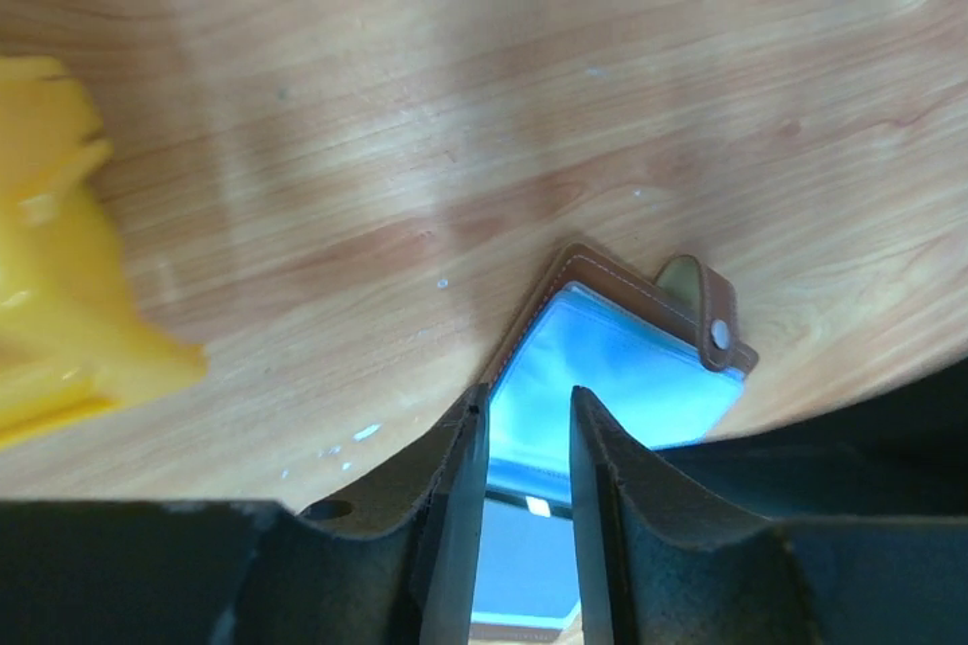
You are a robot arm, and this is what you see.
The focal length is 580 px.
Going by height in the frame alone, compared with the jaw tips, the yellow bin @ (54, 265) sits higher.
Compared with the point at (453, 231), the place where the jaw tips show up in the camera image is lower.
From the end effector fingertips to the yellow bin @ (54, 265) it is 99 mm.
